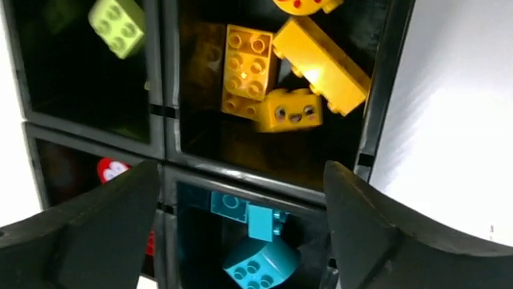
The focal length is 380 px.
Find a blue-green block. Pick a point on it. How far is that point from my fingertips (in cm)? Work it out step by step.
Where the fingertips would meet: at (240, 170), depth ≈ 14.9 cm
Blue-green block: at (258, 264), depth ≈ 29.5 cm
Forward = object depth − fingertip depth = 29.5 − 14.9 = 14.6 cm
Right of the fingertips ≈ 0.9 cm
Down from the fingertips ≈ 9.3 cm
Distance = √(forward² + right² + down²) = √(14.6² + 0.9² + 9.3²) = 17.3 cm
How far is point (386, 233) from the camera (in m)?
0.08
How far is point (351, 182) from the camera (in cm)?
11.7
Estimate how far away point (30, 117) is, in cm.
26.4
